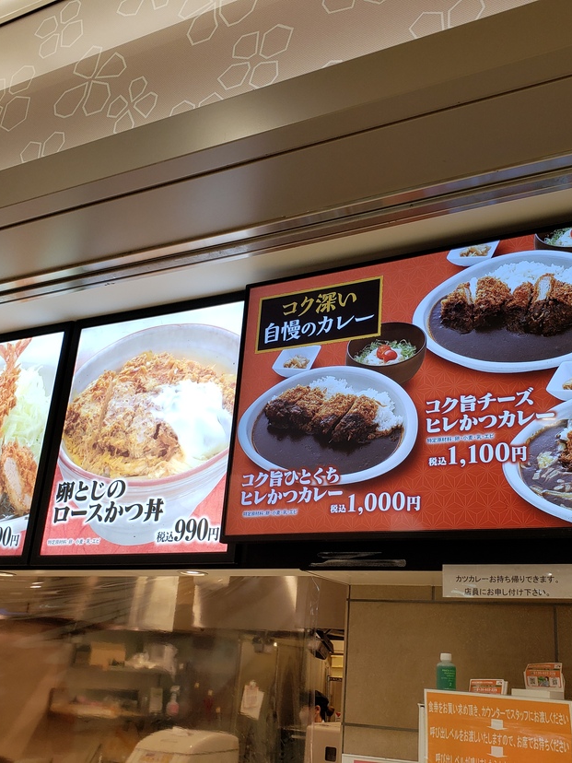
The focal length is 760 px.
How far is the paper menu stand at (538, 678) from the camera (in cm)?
162.6
